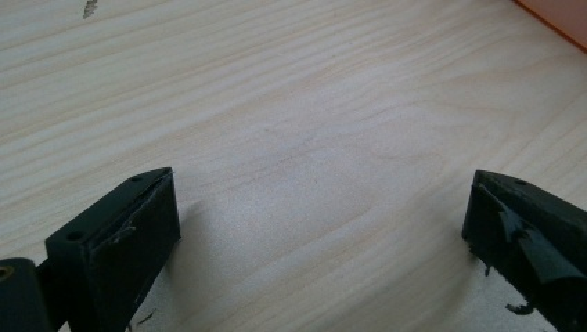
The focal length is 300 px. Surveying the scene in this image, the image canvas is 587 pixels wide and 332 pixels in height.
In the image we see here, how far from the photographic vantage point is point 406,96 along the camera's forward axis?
0.416 feet

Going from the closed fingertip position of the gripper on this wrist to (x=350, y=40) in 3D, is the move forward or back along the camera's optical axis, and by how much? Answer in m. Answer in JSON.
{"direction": "forward", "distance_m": 0.027}

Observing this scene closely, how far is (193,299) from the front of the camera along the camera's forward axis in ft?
0.305

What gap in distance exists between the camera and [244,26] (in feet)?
0.476

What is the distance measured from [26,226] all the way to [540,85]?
0.209 metres

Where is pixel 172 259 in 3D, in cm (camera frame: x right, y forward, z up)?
(-4.0, 9.8, -3.1)

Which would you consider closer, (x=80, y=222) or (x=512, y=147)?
(x=80, y=222)

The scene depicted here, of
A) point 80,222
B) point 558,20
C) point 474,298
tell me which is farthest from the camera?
point 558,20

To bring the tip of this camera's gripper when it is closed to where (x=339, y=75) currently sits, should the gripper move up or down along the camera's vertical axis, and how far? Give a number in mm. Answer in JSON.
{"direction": "up", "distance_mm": 47}

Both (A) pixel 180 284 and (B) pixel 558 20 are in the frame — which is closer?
(A) pixel 180 284

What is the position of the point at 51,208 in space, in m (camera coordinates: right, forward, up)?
(-0.086, 0.106, -0.015)

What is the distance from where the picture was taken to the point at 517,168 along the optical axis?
112mm

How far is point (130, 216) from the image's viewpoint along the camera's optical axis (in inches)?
2.64

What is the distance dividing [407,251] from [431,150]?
0.134 feet

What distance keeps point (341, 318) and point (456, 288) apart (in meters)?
0.038

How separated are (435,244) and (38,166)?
147mm

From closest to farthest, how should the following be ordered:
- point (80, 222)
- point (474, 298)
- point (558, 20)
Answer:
point (80, 222), point (474, 298), point (558, 20)

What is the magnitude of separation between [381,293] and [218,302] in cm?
5.1

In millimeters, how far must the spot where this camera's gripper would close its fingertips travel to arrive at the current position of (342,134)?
23

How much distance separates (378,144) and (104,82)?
120 millimetres

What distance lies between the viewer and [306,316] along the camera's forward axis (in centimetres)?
9.1

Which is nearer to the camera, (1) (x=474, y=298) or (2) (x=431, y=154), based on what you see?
(1) (x=474, y=298)

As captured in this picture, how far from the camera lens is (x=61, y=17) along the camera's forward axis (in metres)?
0.149

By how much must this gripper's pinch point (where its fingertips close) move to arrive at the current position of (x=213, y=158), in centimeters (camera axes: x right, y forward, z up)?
(-4.0, 0.1, 1.0)

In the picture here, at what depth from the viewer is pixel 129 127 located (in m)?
0.120

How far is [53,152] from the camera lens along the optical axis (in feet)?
0.379

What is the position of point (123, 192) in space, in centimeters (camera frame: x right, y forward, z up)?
(-4.1, 7.2, -0.6)
